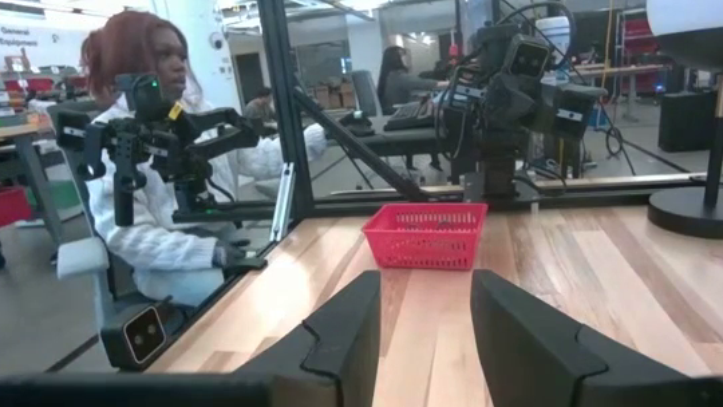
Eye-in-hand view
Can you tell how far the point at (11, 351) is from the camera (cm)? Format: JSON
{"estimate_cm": 211.4}

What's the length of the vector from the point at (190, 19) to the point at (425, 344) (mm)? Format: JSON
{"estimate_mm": 3929}

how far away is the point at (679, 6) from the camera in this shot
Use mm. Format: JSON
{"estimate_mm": 508}

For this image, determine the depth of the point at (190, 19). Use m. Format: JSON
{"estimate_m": 3.666}

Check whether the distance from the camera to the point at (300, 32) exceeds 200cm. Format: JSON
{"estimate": true}

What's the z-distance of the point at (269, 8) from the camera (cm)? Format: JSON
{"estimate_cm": 72.8}

